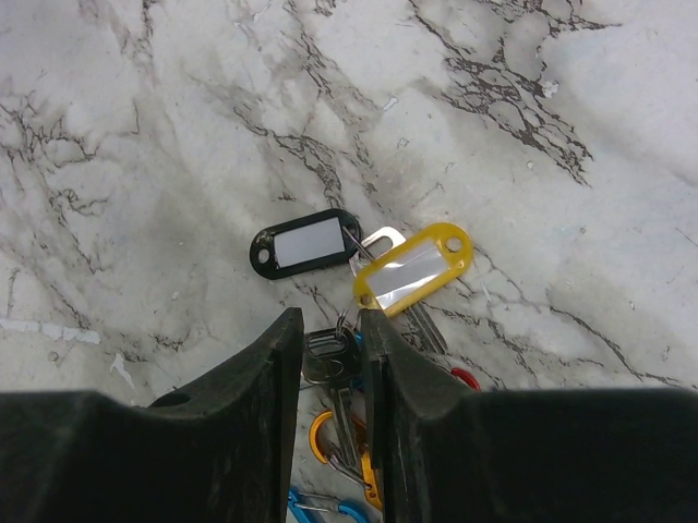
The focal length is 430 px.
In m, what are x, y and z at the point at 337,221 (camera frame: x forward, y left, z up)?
(0.171, 0.005, 0.017)

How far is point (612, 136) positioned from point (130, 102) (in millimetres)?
207

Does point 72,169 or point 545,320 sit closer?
point 545,320

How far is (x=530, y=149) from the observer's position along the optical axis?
0.516 feet

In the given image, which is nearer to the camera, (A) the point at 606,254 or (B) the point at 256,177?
(A) the point at 606,254

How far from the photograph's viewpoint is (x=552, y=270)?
15.4 centimetres

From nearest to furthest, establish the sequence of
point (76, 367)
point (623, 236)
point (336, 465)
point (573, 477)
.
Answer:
point (573, 477) → point (623, 236) → point (336, 465) → point (76, 367)

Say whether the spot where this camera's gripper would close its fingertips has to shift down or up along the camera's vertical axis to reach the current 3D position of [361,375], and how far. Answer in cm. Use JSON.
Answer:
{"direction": "down", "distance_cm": 2.4}

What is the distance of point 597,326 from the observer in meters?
0.149

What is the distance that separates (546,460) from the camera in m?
0.031

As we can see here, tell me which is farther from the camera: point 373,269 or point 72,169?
point 72,169

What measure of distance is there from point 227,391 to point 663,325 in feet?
0.475

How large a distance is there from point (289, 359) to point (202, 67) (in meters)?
0.150

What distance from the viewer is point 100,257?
20.2 centimetres

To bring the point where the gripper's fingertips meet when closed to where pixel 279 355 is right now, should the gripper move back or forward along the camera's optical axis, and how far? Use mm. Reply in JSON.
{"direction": "back", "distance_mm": 50}

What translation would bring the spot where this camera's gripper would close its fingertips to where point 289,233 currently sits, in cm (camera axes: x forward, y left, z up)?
(2.8, 1.8, 3.1)

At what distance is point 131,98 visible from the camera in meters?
0.202

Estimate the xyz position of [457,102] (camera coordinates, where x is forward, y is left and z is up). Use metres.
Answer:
(0.165, -0.041, 0.062)

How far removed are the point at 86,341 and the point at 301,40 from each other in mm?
170

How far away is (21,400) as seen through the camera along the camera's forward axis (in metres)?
0.034

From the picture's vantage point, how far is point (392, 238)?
168 mm

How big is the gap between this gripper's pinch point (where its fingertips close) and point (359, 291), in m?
0.023

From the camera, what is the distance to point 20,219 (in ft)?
0.709

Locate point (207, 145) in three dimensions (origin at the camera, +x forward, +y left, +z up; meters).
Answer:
(0.191, 0.064, 0.053)

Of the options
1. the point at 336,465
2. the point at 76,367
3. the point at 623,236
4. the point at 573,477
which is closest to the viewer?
the point at 573,477

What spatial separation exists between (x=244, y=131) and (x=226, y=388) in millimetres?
136

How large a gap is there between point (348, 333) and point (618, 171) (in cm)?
11.3
